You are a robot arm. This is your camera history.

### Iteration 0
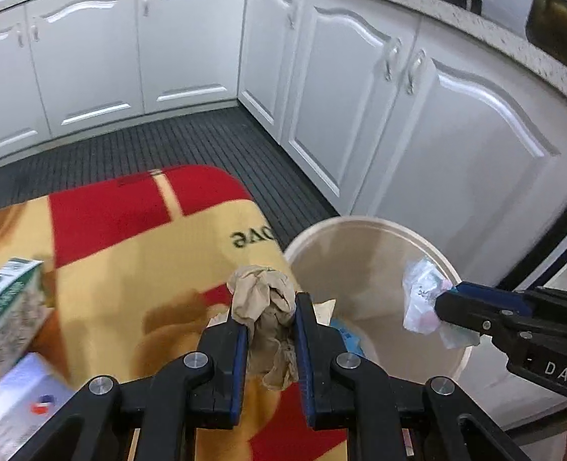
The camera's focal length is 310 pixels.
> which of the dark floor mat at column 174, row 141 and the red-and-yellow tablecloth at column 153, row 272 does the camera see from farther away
dark floor mat
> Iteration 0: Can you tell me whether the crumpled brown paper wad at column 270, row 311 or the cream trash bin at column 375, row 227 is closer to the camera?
crumpled brown paper wad

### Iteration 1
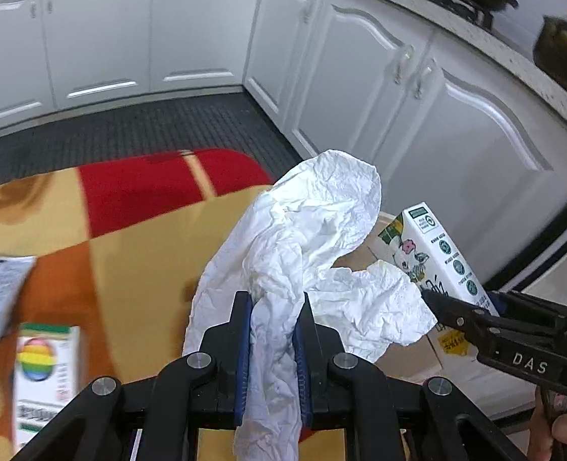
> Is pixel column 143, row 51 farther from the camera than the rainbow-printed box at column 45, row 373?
Yep
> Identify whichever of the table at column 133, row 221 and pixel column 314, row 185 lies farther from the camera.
table at column 133, row 221
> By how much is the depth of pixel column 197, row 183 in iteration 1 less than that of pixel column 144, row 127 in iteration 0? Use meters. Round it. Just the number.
0.96
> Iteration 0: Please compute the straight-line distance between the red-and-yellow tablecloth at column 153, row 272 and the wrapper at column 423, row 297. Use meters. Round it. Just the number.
0.21
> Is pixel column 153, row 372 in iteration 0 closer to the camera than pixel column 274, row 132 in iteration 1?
Yep
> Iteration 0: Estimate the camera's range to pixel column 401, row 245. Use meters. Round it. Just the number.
0.44
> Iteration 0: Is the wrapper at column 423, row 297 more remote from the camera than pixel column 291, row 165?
Nope
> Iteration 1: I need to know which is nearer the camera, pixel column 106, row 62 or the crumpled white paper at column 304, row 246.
crumpled white paper at column 304, row 246
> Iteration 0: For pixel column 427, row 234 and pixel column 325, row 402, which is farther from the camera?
pixel column 427, row 234
